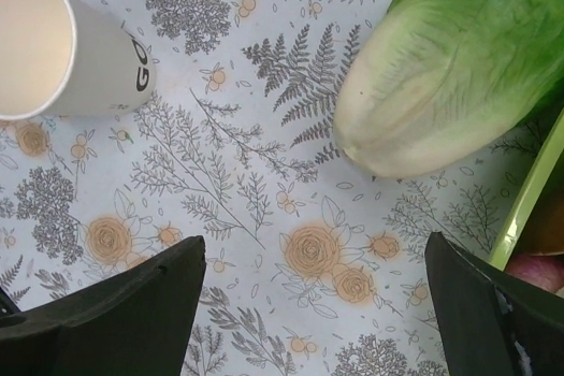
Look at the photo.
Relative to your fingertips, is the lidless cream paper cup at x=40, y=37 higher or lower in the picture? Higher.
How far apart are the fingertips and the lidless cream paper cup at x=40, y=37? 25.2 centimetres.
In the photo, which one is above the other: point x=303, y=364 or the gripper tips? The gripper tips.
